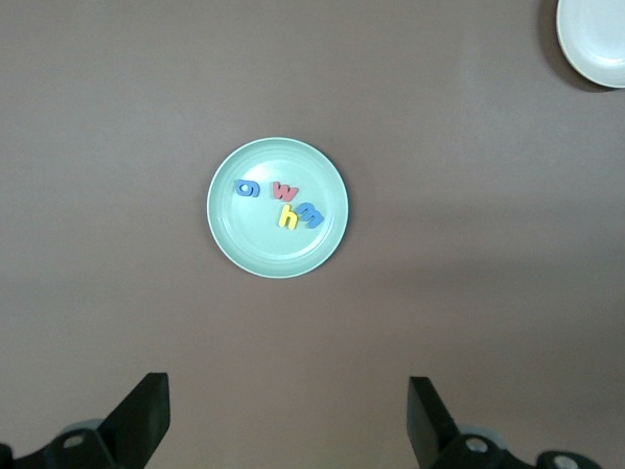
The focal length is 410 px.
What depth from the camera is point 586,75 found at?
0.566m

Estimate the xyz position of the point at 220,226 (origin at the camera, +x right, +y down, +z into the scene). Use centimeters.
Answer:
(-13.3, -1.2, 58.6)

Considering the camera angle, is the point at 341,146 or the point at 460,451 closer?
the point at 460,451

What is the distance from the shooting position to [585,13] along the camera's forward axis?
0.561 metres

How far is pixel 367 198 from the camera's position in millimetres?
599

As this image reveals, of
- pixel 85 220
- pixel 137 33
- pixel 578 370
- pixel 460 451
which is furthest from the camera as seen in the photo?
pixel 578 370

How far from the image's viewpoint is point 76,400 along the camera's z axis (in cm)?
64.1

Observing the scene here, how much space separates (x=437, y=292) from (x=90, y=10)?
2.093ft

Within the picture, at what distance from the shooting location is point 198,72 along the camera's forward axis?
1.872 feet

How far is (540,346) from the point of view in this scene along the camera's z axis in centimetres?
63.8

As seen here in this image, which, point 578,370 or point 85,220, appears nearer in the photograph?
point 85,220

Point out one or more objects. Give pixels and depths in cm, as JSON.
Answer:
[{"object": "green plate", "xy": [250, 255], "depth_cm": 59.9}]

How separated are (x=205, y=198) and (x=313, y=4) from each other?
31.0 centimetres

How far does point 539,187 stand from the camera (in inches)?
23.63

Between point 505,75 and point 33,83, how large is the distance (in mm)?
665

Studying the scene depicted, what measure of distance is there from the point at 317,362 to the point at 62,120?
0.519m

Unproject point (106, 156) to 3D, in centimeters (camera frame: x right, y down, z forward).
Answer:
(-29.8, -11.3, 58.6)

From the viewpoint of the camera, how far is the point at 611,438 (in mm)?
663
